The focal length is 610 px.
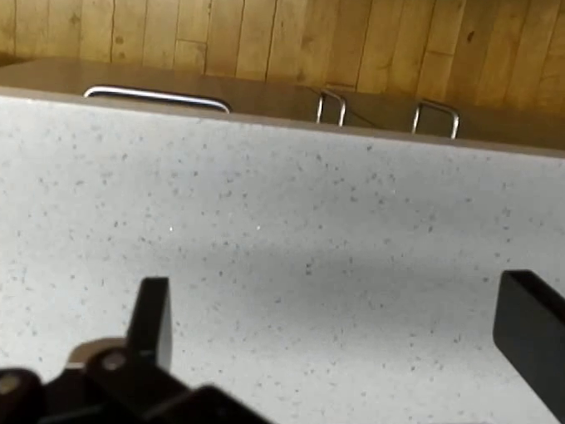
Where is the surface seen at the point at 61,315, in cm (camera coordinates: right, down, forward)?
(-12.3, 5.8, 32.6)

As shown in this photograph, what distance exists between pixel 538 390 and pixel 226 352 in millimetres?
225

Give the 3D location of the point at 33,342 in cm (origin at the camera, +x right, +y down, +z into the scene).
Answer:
(-14.0, 7.3, 32.8)

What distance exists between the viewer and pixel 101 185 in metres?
0.310

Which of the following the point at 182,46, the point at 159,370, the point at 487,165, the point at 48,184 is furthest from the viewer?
the point at 182,46

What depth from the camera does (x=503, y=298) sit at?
16.3cm

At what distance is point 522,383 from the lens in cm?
38.1

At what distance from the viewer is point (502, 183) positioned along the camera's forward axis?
34.1cm

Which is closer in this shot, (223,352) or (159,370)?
(159,370)

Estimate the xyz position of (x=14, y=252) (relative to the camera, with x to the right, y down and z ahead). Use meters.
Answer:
(-0.143, 0.021, 0.313)

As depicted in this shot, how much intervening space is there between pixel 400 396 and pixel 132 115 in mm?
228

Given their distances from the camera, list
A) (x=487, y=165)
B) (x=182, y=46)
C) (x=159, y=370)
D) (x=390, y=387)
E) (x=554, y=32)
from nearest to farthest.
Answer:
(x=159, y=370) → (x=487, y=165) → (x=390, y=387) → (x=182, y=46) → (x=554, y=32)

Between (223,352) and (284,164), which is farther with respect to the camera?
(223,352)

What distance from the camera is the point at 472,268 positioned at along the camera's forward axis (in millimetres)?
353

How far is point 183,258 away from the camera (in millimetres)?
327

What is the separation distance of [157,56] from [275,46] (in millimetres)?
219

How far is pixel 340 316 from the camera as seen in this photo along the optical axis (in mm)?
351

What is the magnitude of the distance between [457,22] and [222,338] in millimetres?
1011

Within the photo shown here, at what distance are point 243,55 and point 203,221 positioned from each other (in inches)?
34.39

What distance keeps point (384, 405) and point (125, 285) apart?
17.3 centimetres

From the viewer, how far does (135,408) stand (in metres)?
0.097

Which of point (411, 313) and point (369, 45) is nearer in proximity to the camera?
point (411, 313)

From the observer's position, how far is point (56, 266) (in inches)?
12.53
